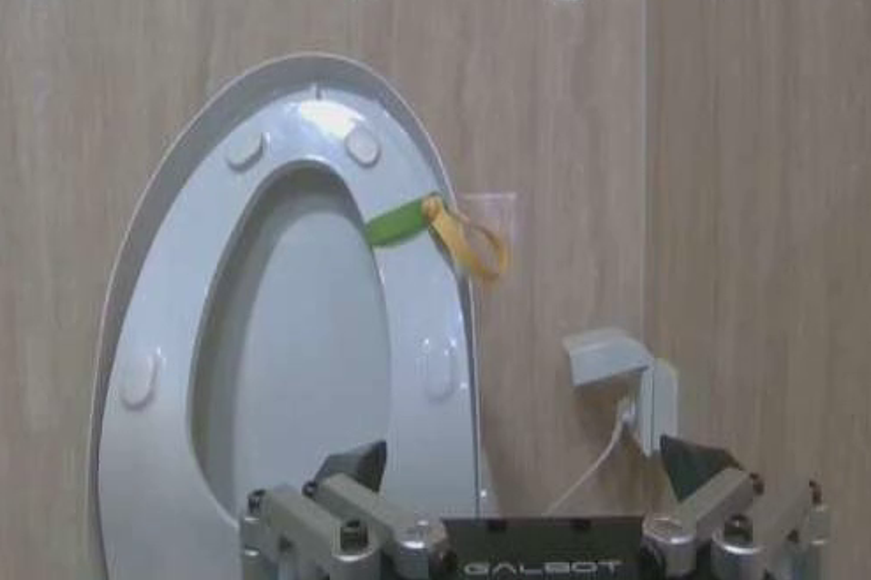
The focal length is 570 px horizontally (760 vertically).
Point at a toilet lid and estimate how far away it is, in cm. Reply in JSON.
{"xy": [270, 344], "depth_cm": 63.3}
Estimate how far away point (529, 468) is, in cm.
96.3
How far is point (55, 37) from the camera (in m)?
0.87
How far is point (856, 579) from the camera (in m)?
0.46
